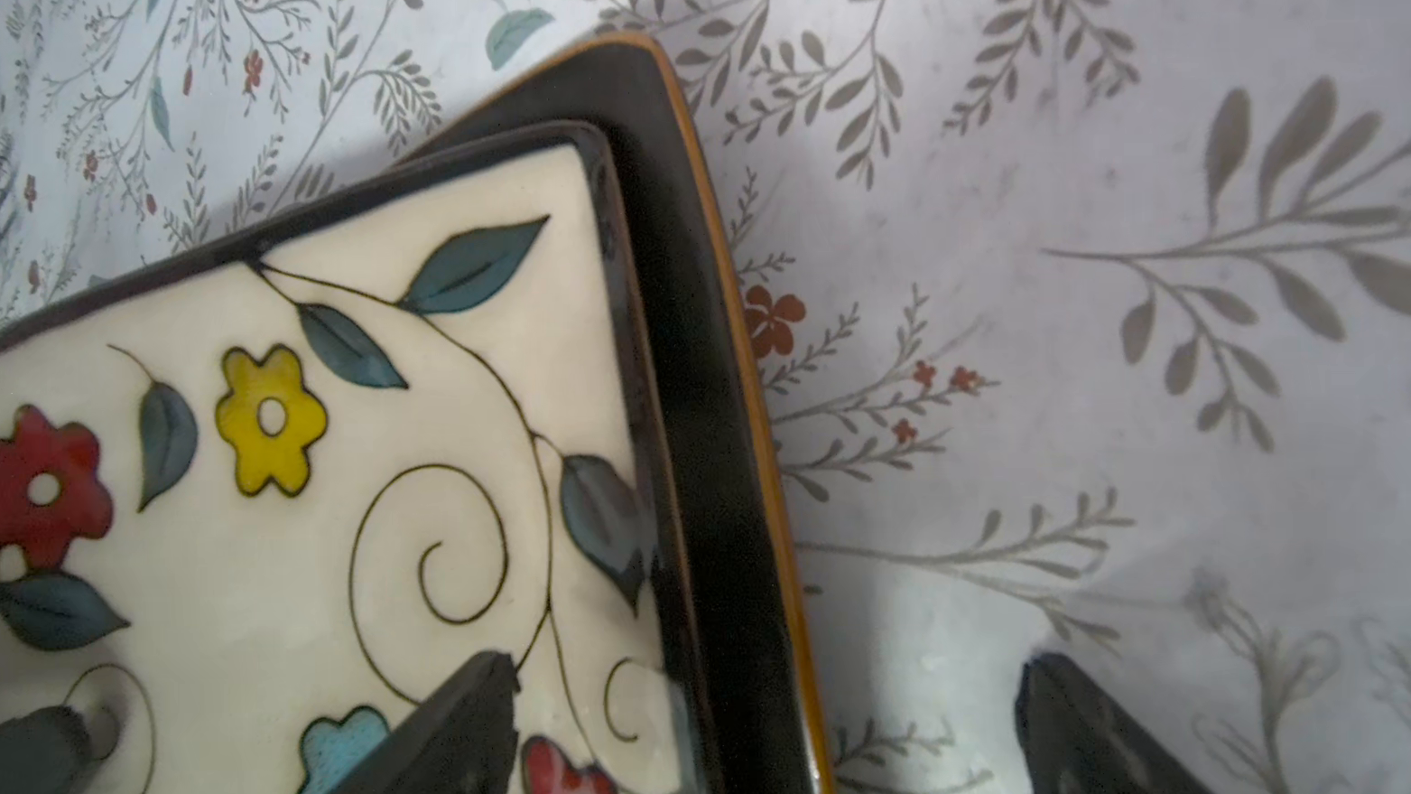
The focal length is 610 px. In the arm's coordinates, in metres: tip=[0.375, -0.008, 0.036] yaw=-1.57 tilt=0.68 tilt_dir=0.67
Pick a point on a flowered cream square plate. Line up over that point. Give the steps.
Flowered cream square plate: pixel (310, 473)
Spot straight below the gripper: (772, 681)
Error right in the picture ~ -0.108 m
Error up in the picture ~ 0.026 m
Picture right, in the arm's axes = (cos(yaw), sin(yaw)) = (cos(-1.57), sin(-1.57)) = (0.001, -1.000)
Picture up, in the arm's axes = (-sin(yaw), cos(yaw)) = (1.000, 0.001)
Move = error right * picture right + error up * picture up = -0.108 * (0.001, -1.000) + 0.026 * (1.000, 0.001) = (0.026, 0.108) m
Goal = tip + move = (0.375, -0.008) + (0.026, 0.108) = (0.401, 0.100) m
Distance to move = sqrt(0.026**2 + 0.108**2) = 0.111 m
Lined up to begin with (within 0.02 m)? 0.111 >= 0.02, so no
